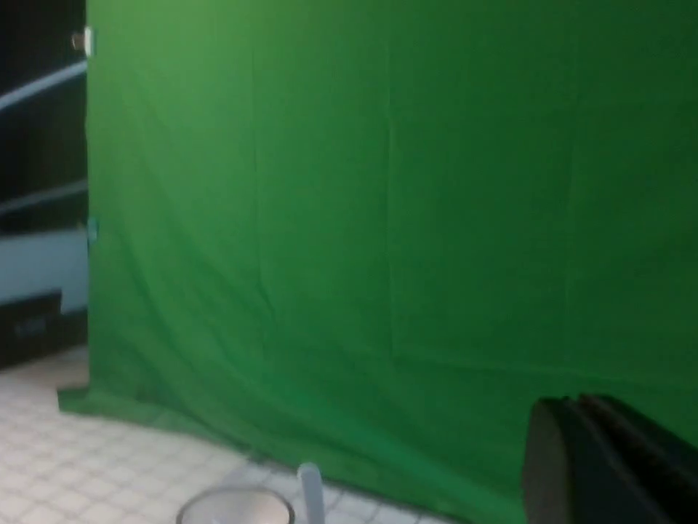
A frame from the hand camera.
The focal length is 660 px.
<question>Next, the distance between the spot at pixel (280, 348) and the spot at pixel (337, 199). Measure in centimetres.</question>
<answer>20.8 cm</answer>
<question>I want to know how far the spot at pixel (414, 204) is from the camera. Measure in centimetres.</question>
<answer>72.9 cm</answer>
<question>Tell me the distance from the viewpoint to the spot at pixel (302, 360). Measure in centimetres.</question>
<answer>82.3 cm</answer>
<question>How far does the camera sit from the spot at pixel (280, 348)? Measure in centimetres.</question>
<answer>84.0 cm</answer>
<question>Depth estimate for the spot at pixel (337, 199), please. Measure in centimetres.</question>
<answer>77.9 cm</answer>
